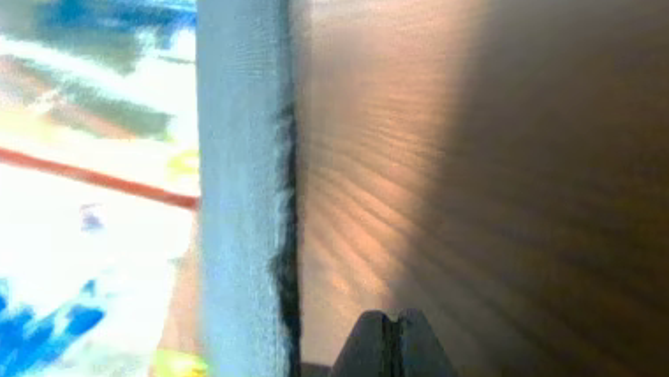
farther of the spot at (479, 296) and the spot at (166, 289): The spot at (166, 289).
the spot at (124, 173) depth: 95.2 cm.
the spot at (666, 166) vs the spot at (150, 351) farther: The spot at (150, 351).
estimated depth of the spot at (523, 205): 21.3 cm.
est. distance the spot at (150, 351) to the spot at (124, 173): 30.3 cm.
camera range to the spot at (486, 279): 22.3 cm.
